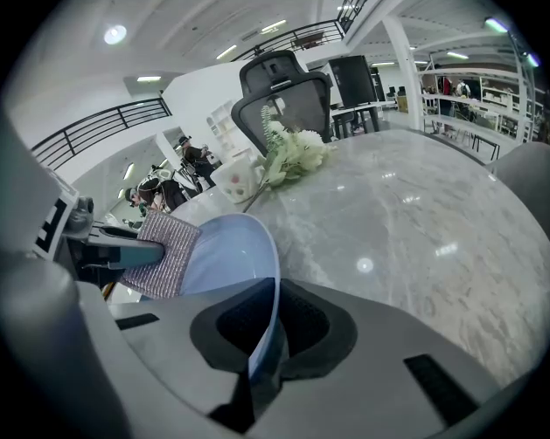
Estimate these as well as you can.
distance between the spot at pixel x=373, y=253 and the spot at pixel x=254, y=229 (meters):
0.13
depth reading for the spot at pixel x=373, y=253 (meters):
0.10
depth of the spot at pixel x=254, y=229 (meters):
0.16
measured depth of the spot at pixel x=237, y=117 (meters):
0.53
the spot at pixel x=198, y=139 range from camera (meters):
3.23
